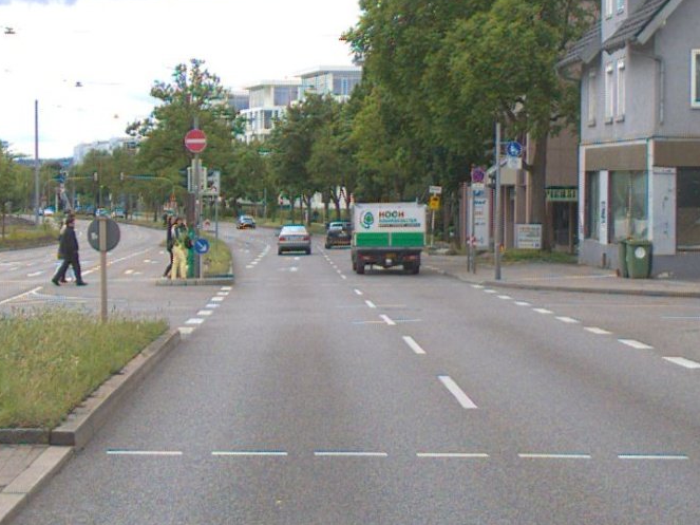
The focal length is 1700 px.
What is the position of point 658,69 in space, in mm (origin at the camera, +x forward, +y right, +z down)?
(45445, 8230, -4921)

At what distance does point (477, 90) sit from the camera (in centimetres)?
6088

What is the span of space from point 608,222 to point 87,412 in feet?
134

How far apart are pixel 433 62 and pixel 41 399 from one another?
166ft

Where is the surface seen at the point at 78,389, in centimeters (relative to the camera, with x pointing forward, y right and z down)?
(1313, -209, 92)

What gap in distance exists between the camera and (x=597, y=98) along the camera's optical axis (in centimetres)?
5373

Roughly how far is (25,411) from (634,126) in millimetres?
38413

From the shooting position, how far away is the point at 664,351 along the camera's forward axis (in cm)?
2166

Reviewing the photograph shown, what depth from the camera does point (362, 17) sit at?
65595 mm

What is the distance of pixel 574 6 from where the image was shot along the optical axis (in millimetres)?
64342

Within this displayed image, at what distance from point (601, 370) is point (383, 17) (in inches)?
1825

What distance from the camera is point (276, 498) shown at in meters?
9.70

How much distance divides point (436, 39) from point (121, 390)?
1942 inches

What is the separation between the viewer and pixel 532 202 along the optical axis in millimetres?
76412

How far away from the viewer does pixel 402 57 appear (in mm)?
63011

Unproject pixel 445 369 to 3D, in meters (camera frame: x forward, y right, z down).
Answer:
(18.32, 1.03, 1.09)

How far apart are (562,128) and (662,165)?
17.1m

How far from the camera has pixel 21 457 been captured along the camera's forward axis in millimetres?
10841
